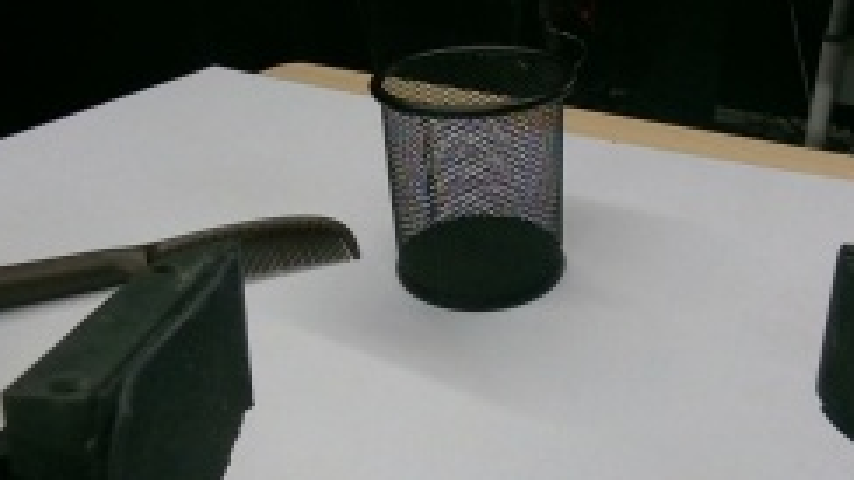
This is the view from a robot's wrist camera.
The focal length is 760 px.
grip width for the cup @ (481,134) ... 75mm.
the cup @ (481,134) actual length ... 126mm.
